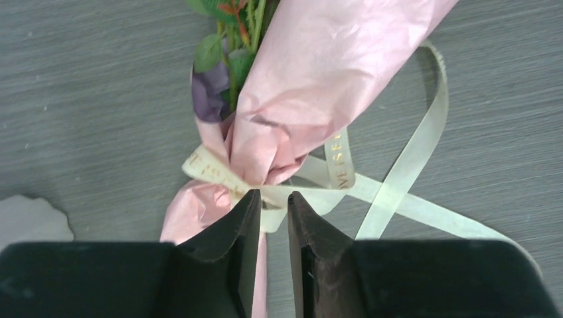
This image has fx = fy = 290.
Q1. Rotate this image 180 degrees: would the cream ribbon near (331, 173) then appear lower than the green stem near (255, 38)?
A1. No.

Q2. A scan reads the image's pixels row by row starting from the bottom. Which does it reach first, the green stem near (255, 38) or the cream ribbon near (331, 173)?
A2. The cream ribbon.

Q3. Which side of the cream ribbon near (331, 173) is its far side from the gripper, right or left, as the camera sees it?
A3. Right.

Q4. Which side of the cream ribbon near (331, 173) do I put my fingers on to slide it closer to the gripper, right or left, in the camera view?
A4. Right.

